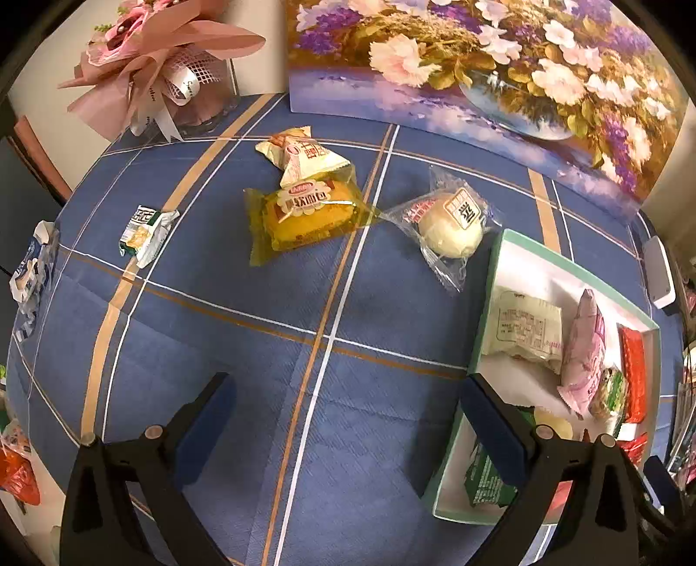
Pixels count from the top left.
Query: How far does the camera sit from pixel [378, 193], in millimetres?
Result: 250 millimetres.
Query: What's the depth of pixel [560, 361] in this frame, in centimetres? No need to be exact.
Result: 16 centimetres.
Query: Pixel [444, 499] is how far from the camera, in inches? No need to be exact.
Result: 6 inches.
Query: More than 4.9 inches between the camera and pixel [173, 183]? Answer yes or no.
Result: Yes.
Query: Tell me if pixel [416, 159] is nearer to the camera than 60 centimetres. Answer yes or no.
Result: Yes.
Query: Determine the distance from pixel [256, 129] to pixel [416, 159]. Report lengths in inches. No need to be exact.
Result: 9 inches.
